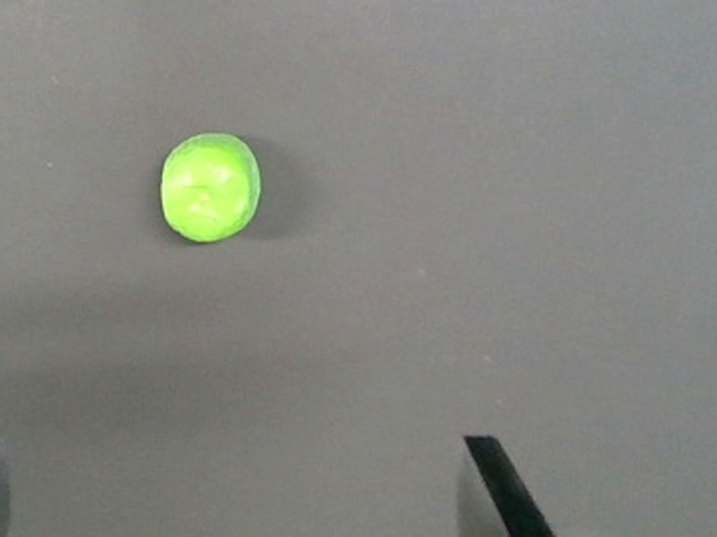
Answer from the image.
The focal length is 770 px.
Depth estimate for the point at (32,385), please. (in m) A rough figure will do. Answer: About 0.60 m.
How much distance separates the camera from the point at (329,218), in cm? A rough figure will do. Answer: I'd estimate 58 cm.
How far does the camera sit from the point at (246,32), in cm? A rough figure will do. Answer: Roughly 54 cm from the viewpoint.
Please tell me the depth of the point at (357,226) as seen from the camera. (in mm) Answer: Close to 586 mm.
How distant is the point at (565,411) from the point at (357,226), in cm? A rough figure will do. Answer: Estimated: 22 cm.
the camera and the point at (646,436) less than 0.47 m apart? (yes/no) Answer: No.
